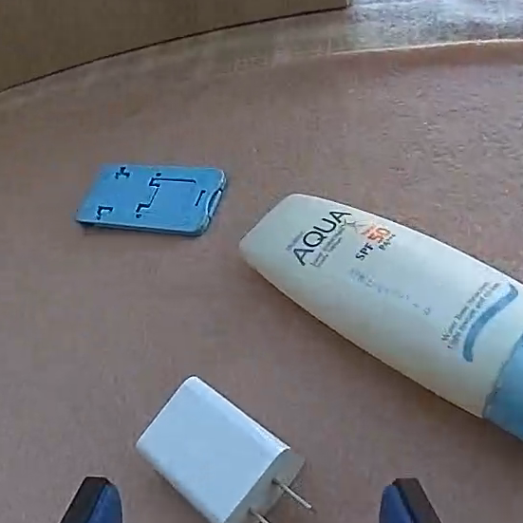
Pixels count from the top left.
Where should a robot be, right or left of the sunscreen tube, to pull it away from the side edge of the picture it's nearest?
left
If your eyes travel up the frame, which of the sunscreen tube or the charger is the final one they meet?
the sunscreen tube
With 12 o'clock as straight ahead, which is closer to the direction of the sunscreen tube for a viewer at the camera looking where it looks: 3 o'clock or 9 o'clock?
3 o'clock
Which is nearer to bumping into the top border of the picture: the charger or the sunscreen tube?
the sunscreen tube
